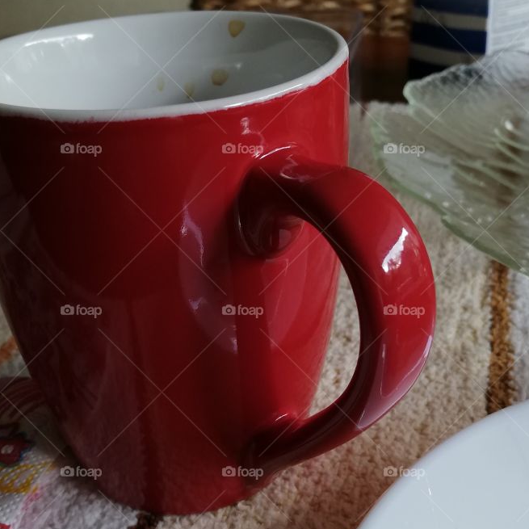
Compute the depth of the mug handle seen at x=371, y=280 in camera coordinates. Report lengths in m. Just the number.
0.221
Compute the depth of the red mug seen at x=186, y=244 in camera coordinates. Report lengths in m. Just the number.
0.238
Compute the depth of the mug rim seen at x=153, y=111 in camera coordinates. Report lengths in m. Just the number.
0.226
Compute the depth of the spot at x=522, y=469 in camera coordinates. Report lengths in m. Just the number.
0.248
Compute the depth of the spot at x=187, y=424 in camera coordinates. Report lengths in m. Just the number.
0.260
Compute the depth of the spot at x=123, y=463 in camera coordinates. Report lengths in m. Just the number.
0.267
